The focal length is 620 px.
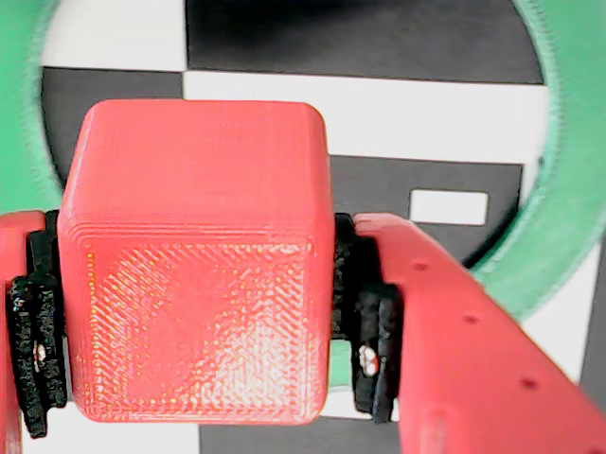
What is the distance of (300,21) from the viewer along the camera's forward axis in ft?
0.31

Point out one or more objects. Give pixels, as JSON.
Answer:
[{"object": "cube", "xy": [195, 260]}, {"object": "ring", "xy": [559, 188]}]
